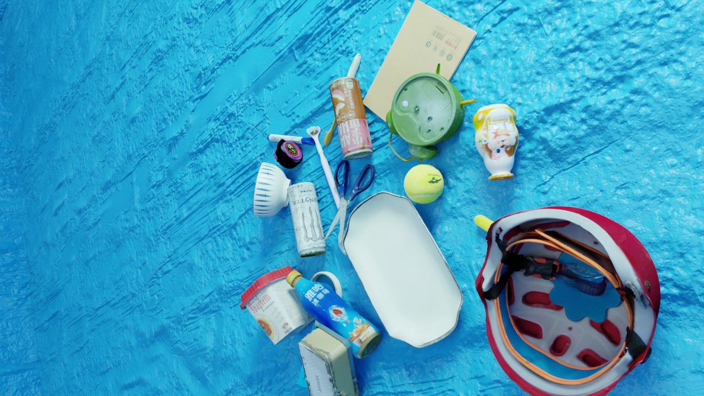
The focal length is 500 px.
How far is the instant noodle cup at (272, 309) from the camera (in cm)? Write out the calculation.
Edge pixels: (260, 276), (292, 335)
Real size parallel to the image plane ~ 13.8 cm
Size in the image = sqrt((292 - 260)**2 + (335 - 276)**2) = 67 px
Distance = focal length * real size / size in the image = 500 * 13.8 / 67 = 103.0 cm
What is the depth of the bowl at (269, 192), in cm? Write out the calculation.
Edge pixels: (272, 163), (266, 216)
Real size parallel to the image plane ~ 11.4 cm
Size in the image = sqrt((272 - 266)**2 + (216 - 163)**2) = 53 px
Distance = focal length * real size / size in the image = 500 * 11.4 / 53 = 107.5 cm
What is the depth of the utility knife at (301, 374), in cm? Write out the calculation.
Edge pixels: (311, 324), (301, 387)
Real size parallel to the image plane ~ 12.9 cm
Size in the image = sqrt((311 - 301)**2 + (387 - 324)**2) = 64 px
Distance = focal length * real size / size in the image = 500 * 12.9 / 64 = 100.8 cm
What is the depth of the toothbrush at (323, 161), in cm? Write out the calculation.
Edge pixels: (309, 127), (340, 205)
Real size parallel to the image plane ~ 16.9 cm
Size in the image = sqrt((340 - 309)**2 + (205 - 127)**2) = 84 px
Distance = focal length * real size / size in the image = 500 * 16.9 / 84 = 100.6 cm
